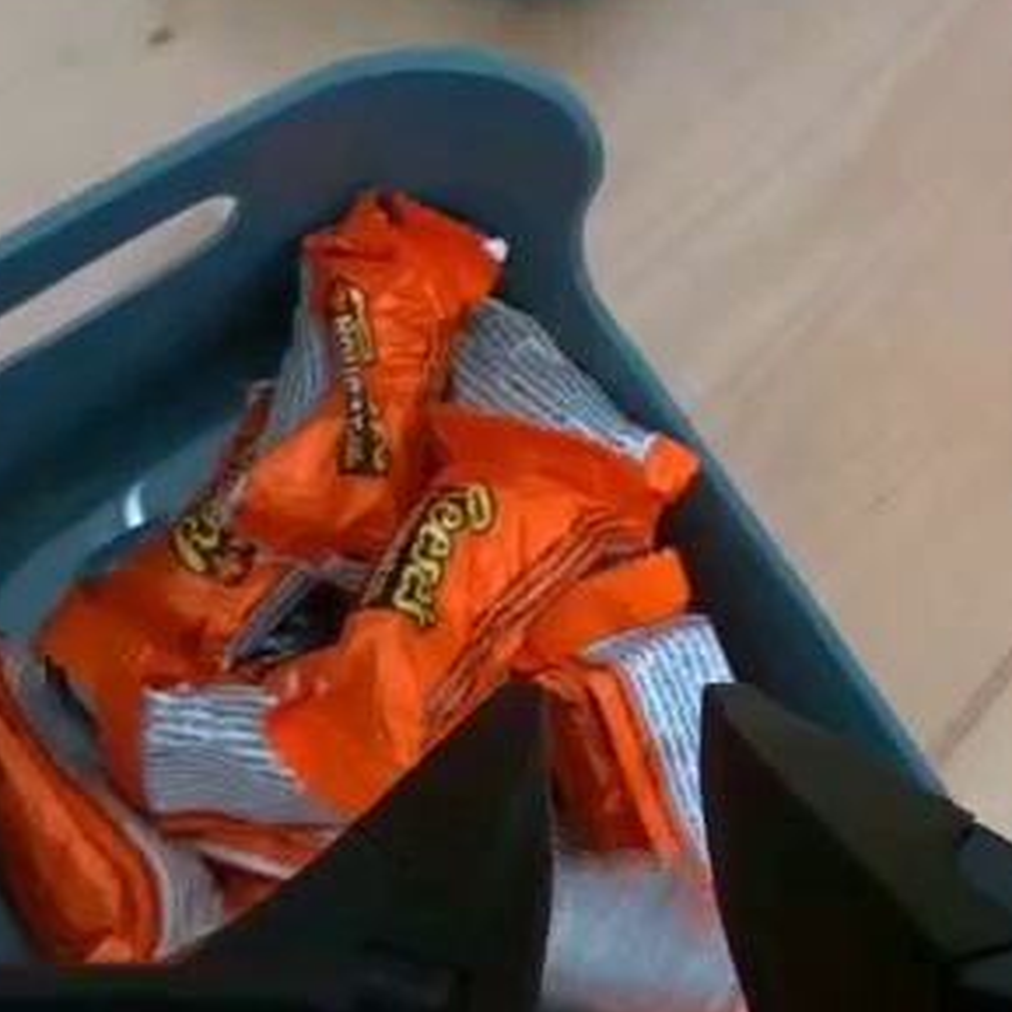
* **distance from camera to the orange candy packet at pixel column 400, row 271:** 0.19 m
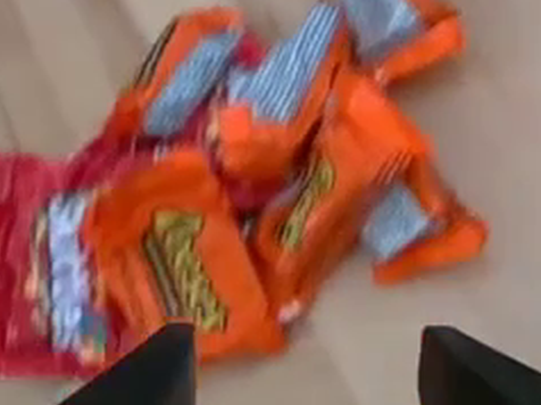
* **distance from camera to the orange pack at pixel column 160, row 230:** 0.26 m
